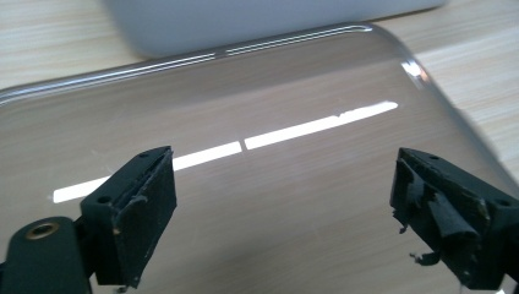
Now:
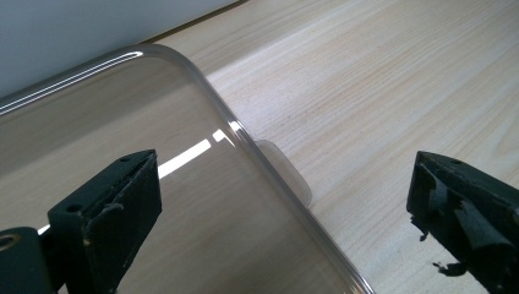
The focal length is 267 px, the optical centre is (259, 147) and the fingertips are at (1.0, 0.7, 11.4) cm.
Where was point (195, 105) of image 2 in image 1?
[397, 74]
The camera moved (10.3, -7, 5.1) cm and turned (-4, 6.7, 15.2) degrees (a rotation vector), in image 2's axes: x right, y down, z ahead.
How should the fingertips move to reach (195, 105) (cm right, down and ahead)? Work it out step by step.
Same point in image 1: (397, 74)
Lens distortion: small
With the camera's turn undone = (397, 74) rotated by (4, -6.7, -15.2) degrees = (337, 29)
Shift in x = 337 - 195 = 142 px
Pixels from centre = 337 - 259 = 78 px
Depth = (focal length · move right - pixels from centre · move ahead) / shift = (267 · 10.3 - 78 · 5.1) / 142 = (2750.1 - 397.8) / 142 = 2352.3 / 142 = 16.6 cm
Right of the camera = (x - centre x) · depth / focal length = (195 - 259) · 16.6 / 267 = -4.0 cm
Down from the camera = (y - centre y) · depth / focal length = (105 - 147) · 16.6 / 267 = -2.6 cm
From the fingertips = (right, down, depth) - fingertips = (-4.0, -2.6, 16.6) - (1.0, 0.7, 11.4) = (-5.0, -3.3, 5.2) cm
Between the fingers? no
